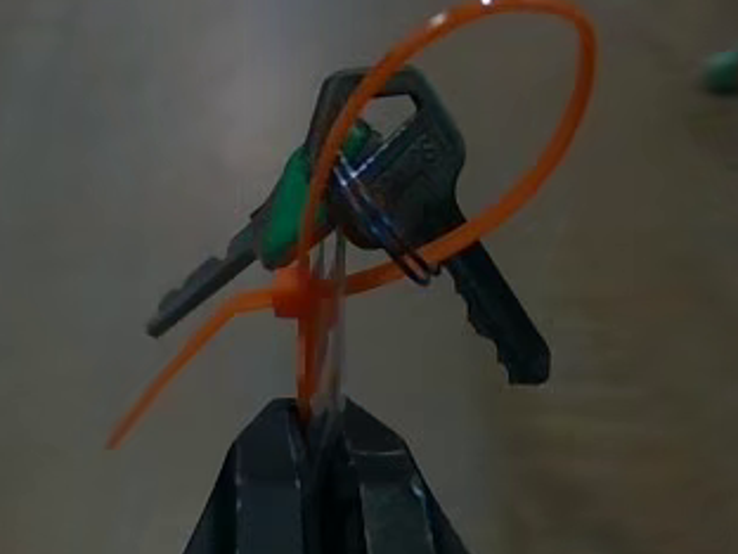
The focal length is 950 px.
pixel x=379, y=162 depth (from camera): 10.3 cm
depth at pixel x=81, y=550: 22.3 cm
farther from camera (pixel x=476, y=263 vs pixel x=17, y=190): Pixel x=17, y=190
